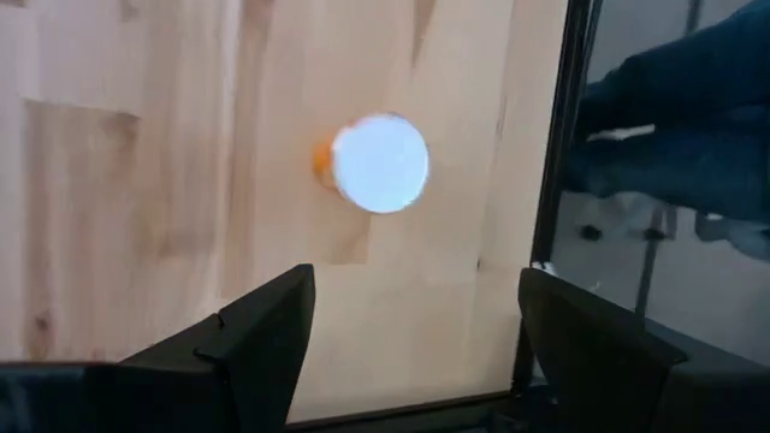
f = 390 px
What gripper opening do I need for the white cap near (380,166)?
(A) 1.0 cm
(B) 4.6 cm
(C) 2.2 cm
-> B
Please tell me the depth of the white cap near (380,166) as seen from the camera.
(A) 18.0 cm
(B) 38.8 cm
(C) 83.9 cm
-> A
